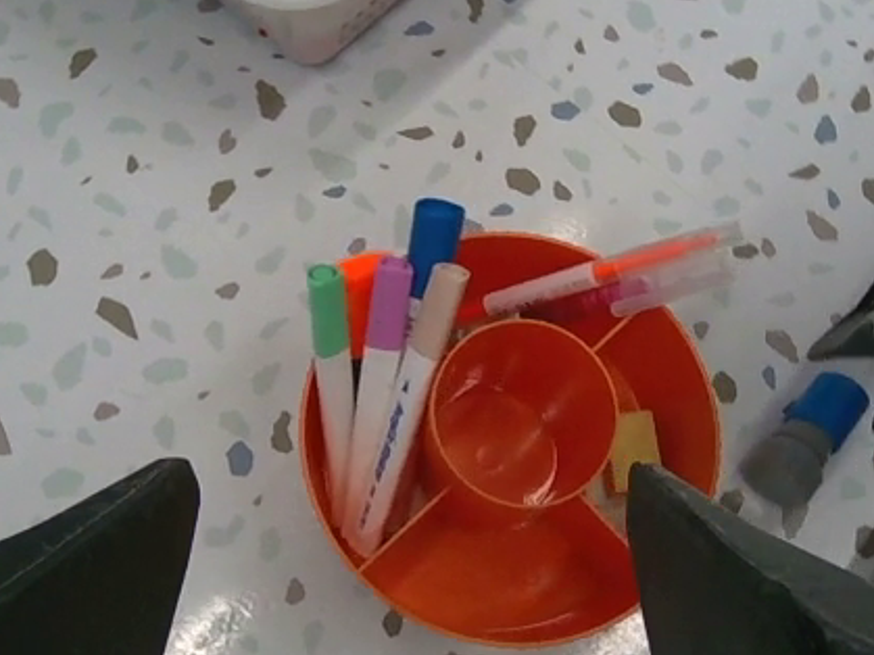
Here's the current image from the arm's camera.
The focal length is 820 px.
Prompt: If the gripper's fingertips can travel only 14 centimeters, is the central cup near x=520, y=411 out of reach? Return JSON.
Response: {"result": true}

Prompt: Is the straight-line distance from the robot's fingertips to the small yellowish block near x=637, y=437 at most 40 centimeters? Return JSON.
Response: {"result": true}

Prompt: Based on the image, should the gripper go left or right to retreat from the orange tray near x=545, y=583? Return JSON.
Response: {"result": "left"}

